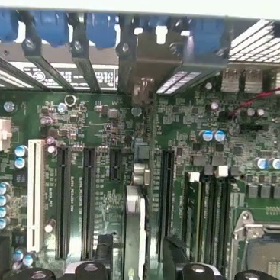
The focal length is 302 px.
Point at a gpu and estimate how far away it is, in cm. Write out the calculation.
Location: (133, 254)
Edge pixels: (124, 255), (145, 256)
Apparent span = sqrt((145 - 124)^2 + (256 - 255)^2) = 21 px
Physical span: about 1.2 cm
Distance from the camera = focal length * physical span / apparent span = 302 * 1.2 / 21 = 17.3 cm
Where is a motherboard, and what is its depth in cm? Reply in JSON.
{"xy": [104, 178], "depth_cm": 24.1}
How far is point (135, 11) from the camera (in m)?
0.088
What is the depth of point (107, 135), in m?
0.240
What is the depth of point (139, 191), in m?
0.180
